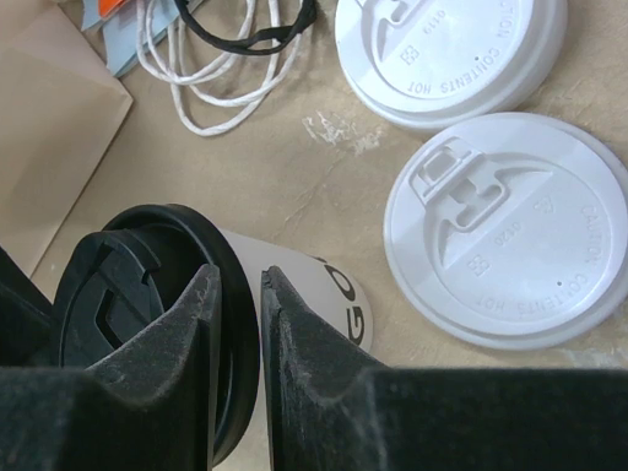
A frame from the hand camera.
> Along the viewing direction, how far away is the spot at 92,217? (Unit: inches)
The camera is 14.1 inches from the spot at 92,217.
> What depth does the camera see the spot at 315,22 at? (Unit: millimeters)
I'd estimate 274 millimeters.
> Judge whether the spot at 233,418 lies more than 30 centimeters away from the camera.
Nope
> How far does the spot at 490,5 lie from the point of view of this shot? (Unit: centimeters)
20.3 centimeters.
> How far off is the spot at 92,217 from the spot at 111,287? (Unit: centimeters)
That's roughly 21.9 centimeters.
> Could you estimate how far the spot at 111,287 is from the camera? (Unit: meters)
It's about 0.162 meters away.
